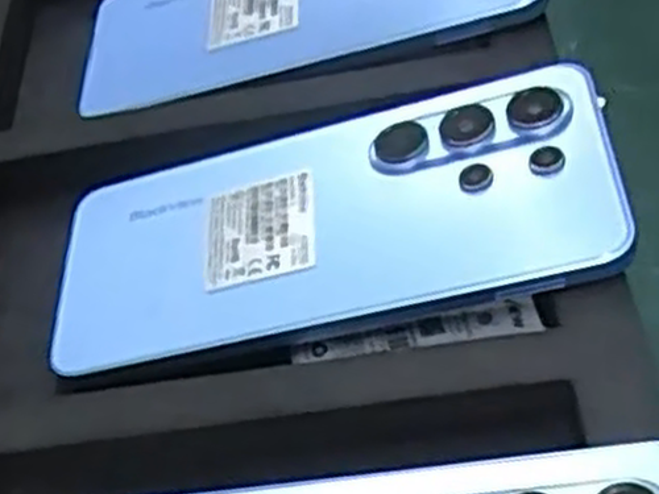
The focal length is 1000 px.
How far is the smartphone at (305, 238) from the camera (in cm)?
29.6
